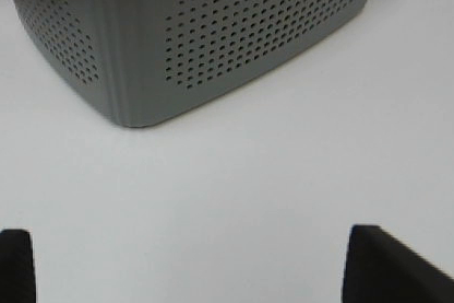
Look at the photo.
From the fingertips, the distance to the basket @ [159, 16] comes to 28 cm.
